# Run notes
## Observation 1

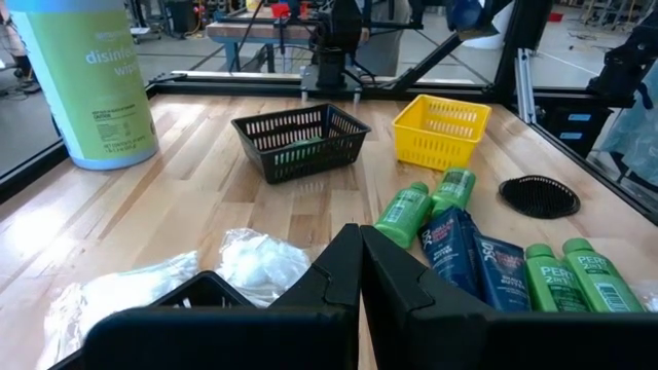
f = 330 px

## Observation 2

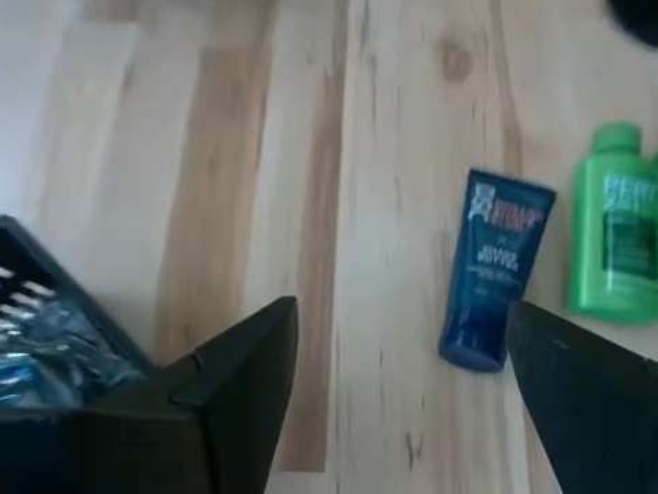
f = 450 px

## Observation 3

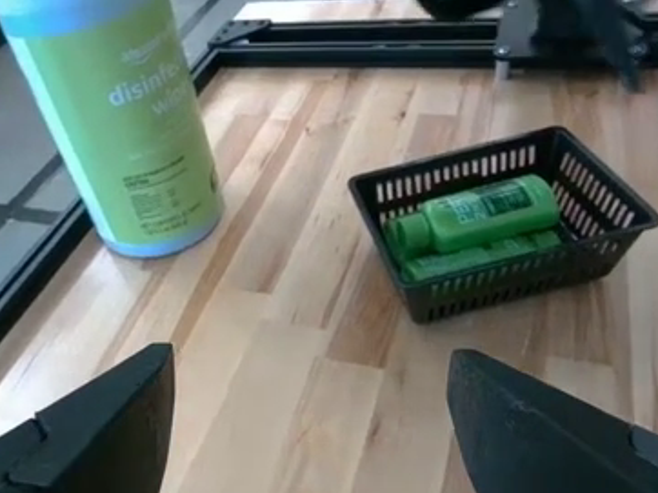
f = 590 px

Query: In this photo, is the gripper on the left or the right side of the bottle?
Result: left
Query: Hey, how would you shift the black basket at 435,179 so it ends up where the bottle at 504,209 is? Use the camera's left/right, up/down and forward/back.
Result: right 0.03 metres, down 0.03 metres and back 0.05 metres
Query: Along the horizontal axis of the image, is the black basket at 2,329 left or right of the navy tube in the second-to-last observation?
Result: left
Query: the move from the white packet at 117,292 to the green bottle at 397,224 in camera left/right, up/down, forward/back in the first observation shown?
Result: right 0.22 metres, up 0.04 metres and forward 0.07 metres
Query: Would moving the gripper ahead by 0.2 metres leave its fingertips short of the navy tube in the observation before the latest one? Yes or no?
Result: no
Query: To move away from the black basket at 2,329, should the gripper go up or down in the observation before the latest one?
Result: up
